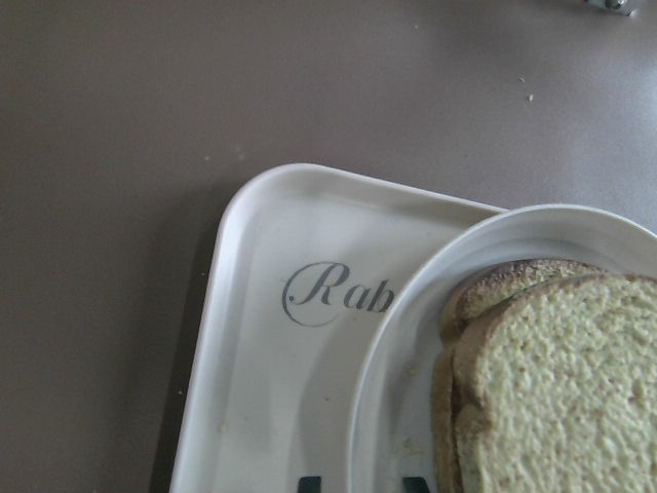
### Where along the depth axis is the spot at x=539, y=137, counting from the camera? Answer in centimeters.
23.8 cm

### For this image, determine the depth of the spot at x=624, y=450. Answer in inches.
6.2 in

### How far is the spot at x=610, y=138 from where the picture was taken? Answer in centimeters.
25.0 cm

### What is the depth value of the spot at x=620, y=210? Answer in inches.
9.7 in

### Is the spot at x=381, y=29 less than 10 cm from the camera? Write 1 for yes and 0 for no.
0

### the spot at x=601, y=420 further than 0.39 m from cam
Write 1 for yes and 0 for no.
0

